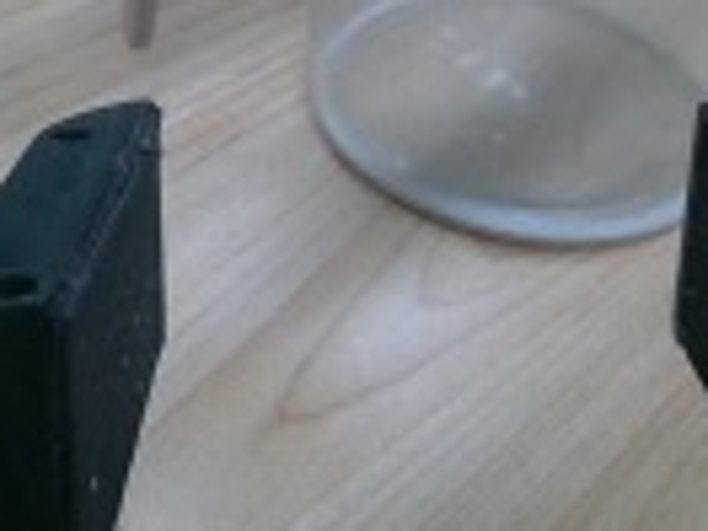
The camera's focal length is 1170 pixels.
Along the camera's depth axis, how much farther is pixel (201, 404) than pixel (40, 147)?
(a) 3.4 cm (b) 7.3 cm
b
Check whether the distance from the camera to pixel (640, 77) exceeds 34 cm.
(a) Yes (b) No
b
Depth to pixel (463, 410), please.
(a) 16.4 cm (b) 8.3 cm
a
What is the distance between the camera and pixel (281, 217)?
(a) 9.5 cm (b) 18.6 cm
b
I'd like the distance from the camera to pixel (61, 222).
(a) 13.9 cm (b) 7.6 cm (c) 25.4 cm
b
